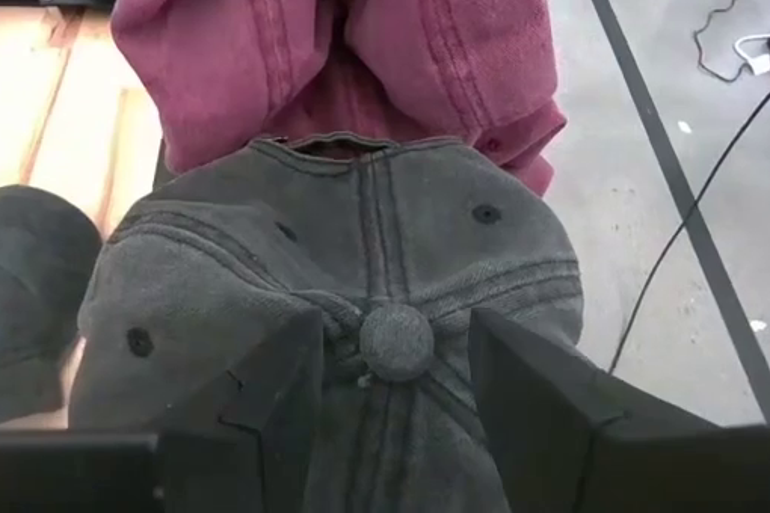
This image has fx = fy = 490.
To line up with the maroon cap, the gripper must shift left.
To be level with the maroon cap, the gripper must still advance 5 in.
